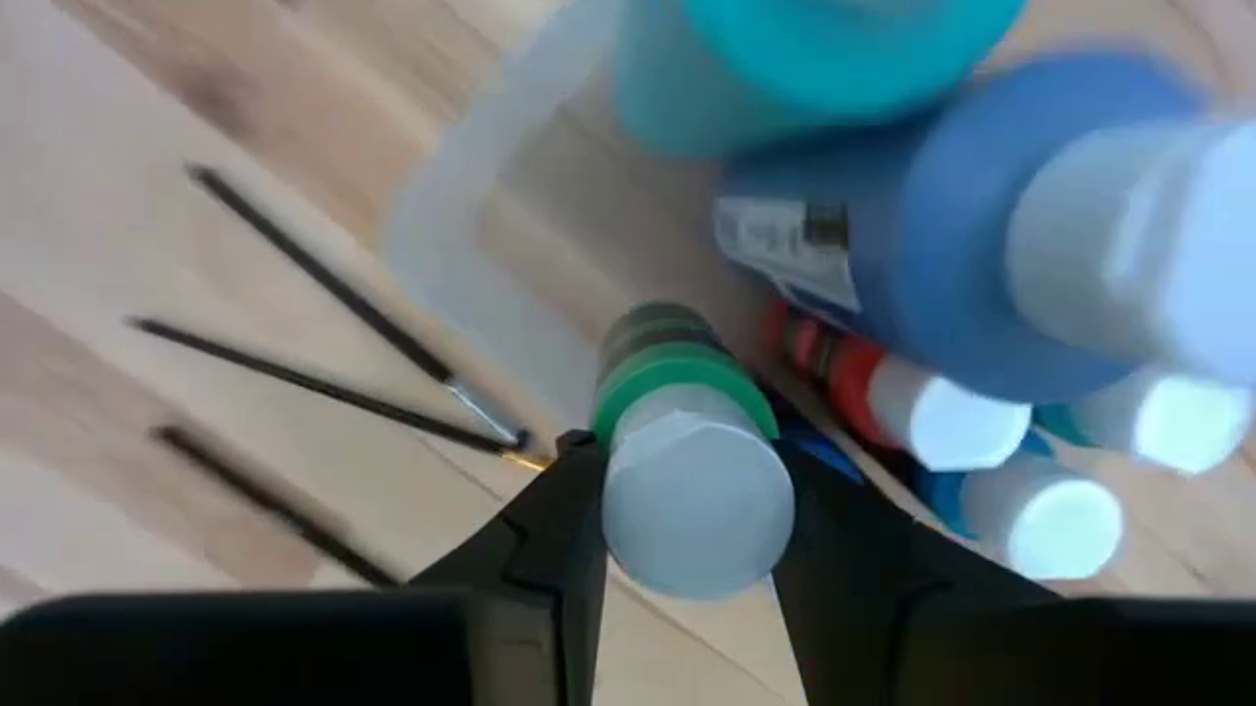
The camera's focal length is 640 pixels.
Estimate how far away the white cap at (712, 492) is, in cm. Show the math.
Physical span ≈ 2.5 cm
Opposite edges: (605, 492), (791, 492)
Span in the image = 791 - 605 = 186 px
Depth = focal length × physical span / span in the image = 640 × 2.5 / 186 = 8.6 cm
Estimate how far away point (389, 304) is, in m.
0.219
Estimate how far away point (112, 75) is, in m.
0.196
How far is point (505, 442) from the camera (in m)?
0.233
